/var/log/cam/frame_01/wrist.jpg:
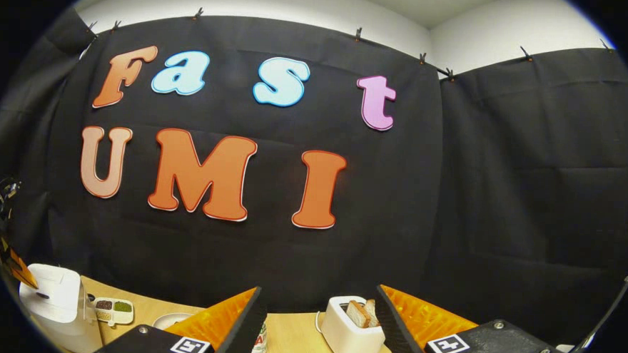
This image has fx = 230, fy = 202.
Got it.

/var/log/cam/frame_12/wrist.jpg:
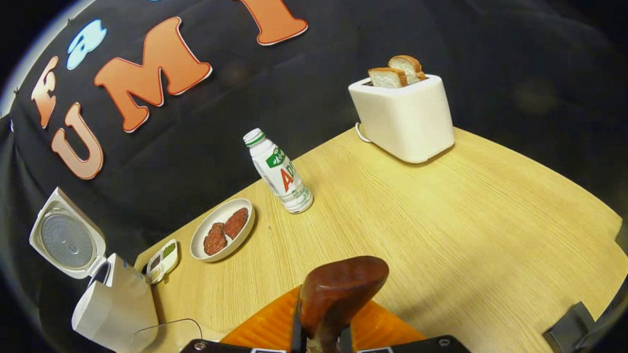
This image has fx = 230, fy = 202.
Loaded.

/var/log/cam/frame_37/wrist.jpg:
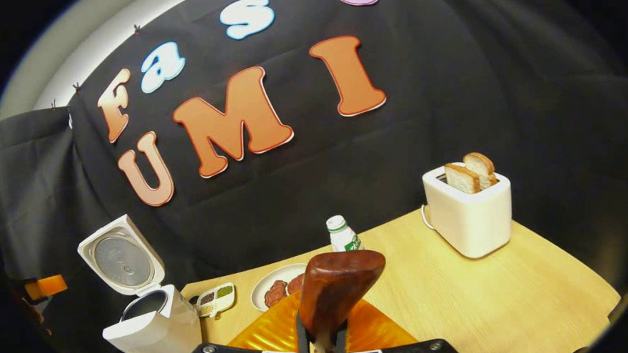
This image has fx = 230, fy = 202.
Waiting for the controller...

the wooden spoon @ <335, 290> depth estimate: 3.0 inches.
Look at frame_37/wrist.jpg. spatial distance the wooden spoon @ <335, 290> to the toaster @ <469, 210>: 13.0 inches.
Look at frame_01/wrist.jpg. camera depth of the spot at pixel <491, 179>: 26.9 inches.
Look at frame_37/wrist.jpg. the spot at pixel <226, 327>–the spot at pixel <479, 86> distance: 44.3 inches.
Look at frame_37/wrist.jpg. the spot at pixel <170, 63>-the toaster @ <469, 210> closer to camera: The toaster @ <469, 210>.
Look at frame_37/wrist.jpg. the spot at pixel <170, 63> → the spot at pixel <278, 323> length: 37.3 inches.
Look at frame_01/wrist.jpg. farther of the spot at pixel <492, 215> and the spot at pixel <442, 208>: The spot at pixel <442, 208>.
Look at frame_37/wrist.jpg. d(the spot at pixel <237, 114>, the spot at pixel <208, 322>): 28.4 inches.
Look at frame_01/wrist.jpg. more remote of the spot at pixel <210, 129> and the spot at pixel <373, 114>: The spot at pixel <373, 114>.
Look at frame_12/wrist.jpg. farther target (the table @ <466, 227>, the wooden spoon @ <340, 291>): The table.
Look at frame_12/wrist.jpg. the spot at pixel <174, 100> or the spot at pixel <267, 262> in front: The spot at pixel <267, 262>.
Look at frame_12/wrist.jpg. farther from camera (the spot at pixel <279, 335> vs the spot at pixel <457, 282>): The spot at pixel <457, 282>.
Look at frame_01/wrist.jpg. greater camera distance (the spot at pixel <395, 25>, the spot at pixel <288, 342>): The spot at pixel <395, 25>.
